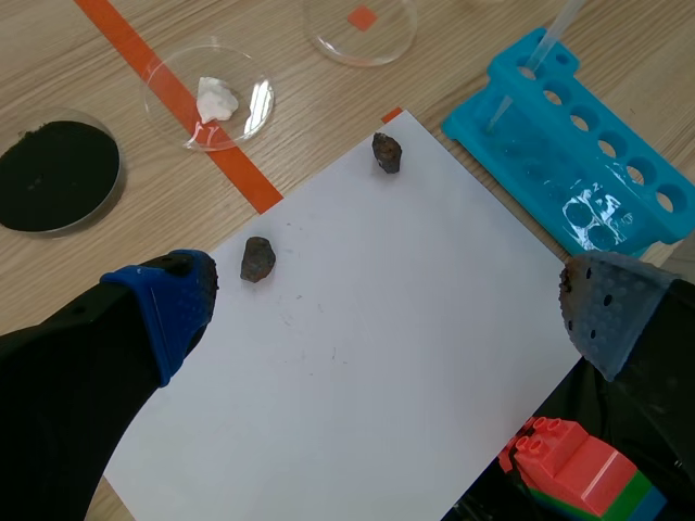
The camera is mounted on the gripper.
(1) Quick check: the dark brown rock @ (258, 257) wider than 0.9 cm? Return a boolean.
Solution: True
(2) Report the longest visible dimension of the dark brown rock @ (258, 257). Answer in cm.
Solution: 2.8
